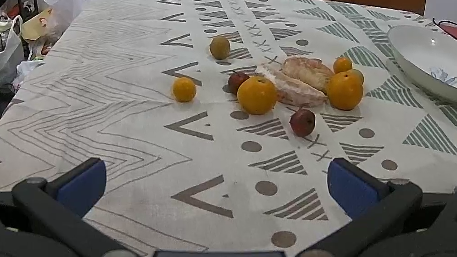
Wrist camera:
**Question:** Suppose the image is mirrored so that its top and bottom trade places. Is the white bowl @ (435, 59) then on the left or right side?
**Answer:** right

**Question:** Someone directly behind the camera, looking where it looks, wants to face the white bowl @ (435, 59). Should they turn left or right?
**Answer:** right

